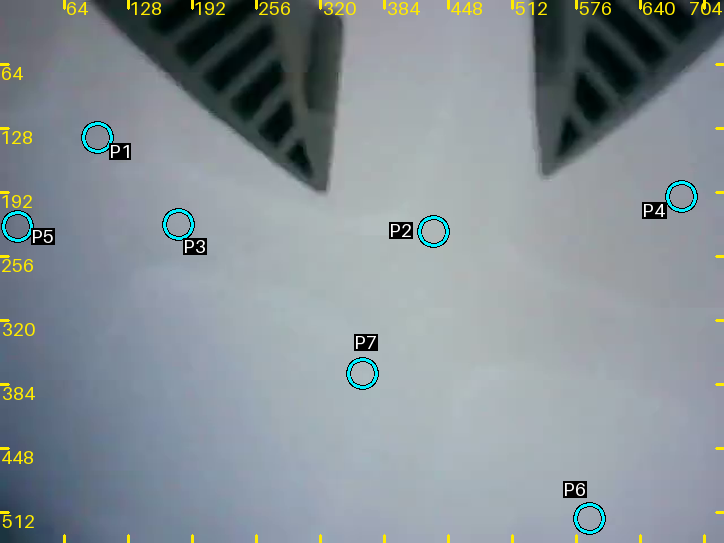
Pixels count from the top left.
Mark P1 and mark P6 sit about 10 in from each other.
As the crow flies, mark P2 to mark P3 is 4 in.
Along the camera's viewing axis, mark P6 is 8 in out.
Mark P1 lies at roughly 8 in from the camera.
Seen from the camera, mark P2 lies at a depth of 8 in.
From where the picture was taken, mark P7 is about 8 in away.
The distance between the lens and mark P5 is 8 in.
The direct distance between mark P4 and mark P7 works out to 6 in.
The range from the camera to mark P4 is 8 in.
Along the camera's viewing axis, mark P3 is 8 in out.
